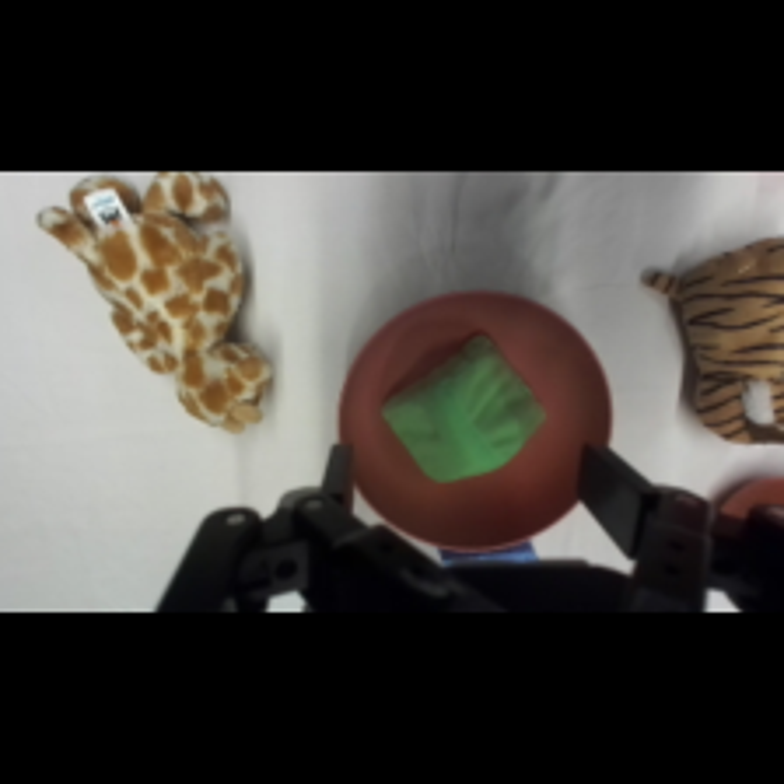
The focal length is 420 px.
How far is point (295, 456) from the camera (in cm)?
34.2
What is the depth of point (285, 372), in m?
0.329
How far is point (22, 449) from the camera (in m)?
0.352
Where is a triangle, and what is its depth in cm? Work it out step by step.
Pixel: (467, 414)
Opposite edges: (415, 456), (519, 378)
Span in the image = sqrt((519 - 415)^2 + (456 - 378)^2) = 130 px
Actual span: about 8.7 cm
Distance from the camera = focal length * actual span / span in the image = 420 * 8.7 / 130 = 28.1 cm
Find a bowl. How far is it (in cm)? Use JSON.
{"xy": [379, 379], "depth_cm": 30.3}
